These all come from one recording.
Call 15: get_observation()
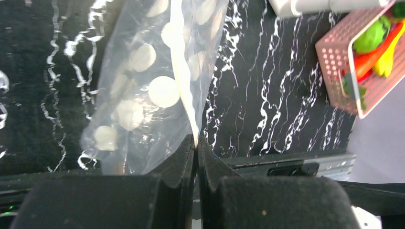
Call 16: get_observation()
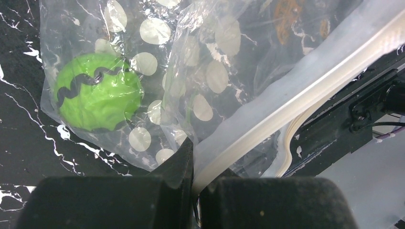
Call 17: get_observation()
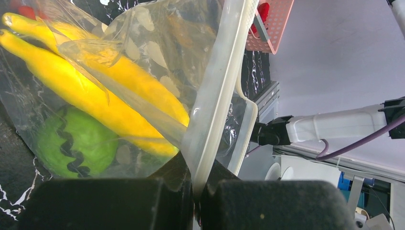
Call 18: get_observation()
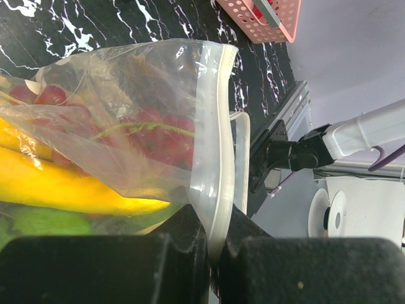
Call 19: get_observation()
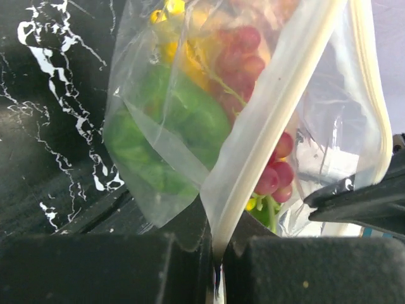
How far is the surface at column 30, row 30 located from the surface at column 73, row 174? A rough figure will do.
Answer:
15 cm
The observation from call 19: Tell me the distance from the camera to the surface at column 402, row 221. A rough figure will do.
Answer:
15 cm
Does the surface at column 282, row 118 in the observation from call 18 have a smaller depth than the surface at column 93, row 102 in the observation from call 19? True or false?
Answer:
False
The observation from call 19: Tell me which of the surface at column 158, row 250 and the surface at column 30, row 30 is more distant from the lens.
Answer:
The surface at column 30, row 30
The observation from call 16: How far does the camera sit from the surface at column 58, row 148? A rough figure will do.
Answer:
26 cm
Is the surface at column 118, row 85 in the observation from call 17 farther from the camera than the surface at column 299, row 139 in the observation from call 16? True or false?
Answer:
False
